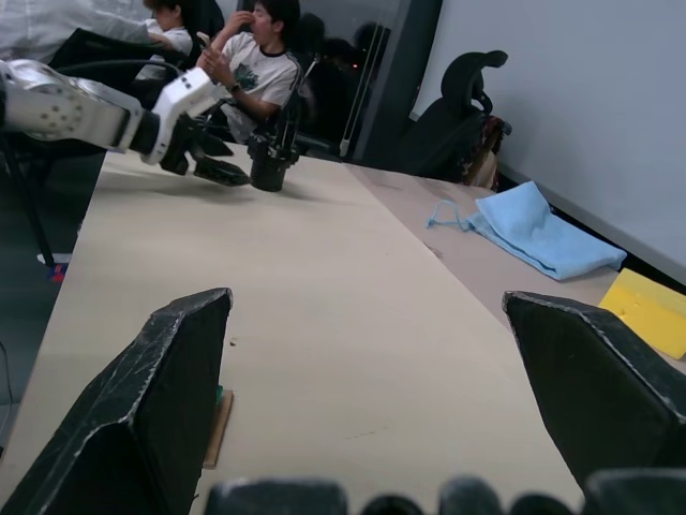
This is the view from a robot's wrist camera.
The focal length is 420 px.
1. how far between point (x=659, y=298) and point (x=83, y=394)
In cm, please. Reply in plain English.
Roughly 61.3 cm in a straight line.
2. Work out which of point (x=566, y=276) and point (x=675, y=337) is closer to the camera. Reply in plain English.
Point (x=675, y=337), I think.
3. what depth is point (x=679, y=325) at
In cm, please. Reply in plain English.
Around 46.4 cm.
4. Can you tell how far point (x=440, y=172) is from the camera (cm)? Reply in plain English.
The camera is 95.3 cm from point (x=440, y=172).
